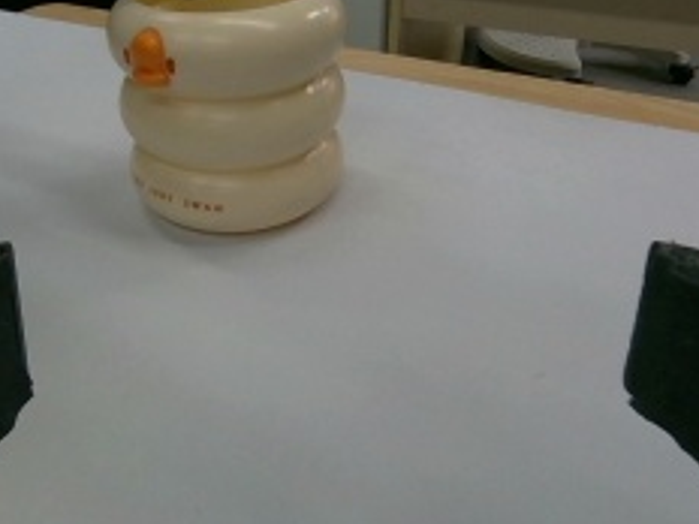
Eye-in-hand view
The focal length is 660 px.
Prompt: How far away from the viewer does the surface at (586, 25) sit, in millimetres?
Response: 1385 millimetres or so.

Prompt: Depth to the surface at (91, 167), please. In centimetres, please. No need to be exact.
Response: Approximately 34 centimetres.

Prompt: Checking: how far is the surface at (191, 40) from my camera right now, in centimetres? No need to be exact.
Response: I'd estimate 24 centimetres.

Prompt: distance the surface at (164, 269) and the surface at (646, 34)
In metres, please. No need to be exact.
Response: It comes to 1.34 metres.

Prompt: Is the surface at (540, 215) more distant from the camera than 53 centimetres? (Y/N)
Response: N.

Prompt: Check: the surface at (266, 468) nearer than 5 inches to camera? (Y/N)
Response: N.

